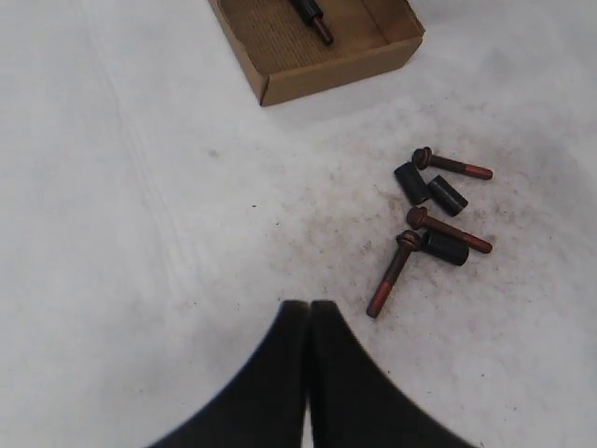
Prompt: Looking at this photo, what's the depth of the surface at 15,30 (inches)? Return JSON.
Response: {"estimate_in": 14}

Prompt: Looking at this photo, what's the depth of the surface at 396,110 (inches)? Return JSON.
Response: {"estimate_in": 17}

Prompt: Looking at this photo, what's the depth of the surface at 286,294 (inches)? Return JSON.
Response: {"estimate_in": 13}

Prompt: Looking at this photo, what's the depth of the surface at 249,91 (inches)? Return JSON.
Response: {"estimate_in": 15}

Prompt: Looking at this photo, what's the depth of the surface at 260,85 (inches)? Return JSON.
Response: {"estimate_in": 14}

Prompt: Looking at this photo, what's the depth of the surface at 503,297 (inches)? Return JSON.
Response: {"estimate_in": 15}

